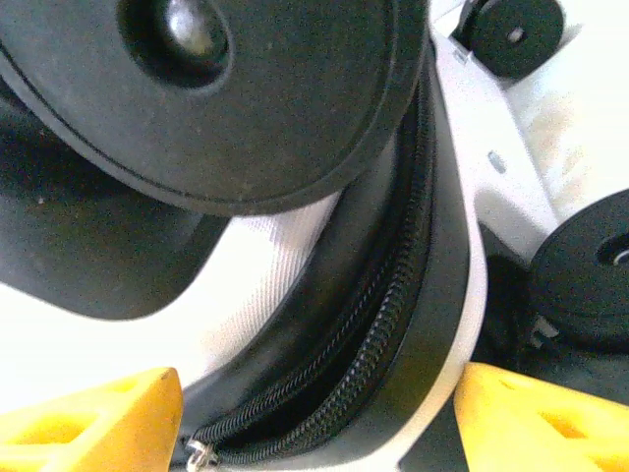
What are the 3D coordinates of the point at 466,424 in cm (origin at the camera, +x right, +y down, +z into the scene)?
(3.5, 4.2, 8.8)

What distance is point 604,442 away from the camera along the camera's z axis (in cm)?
6.0

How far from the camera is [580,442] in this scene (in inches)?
2.37

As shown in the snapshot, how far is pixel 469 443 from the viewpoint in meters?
0.086

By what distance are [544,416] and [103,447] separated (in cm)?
7.7

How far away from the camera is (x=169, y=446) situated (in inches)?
3.46

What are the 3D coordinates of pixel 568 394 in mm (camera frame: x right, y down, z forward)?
(49, 30, 74)

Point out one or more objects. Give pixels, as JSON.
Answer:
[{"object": "big caster wheel", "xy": [265, 88]}, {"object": "black zipper", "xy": [384, 325]}]

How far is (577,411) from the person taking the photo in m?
0.071

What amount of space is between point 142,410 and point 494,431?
2.71 inches

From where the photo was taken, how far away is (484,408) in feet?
0.260

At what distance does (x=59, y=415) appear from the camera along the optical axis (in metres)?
0.070

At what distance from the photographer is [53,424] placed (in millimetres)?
70
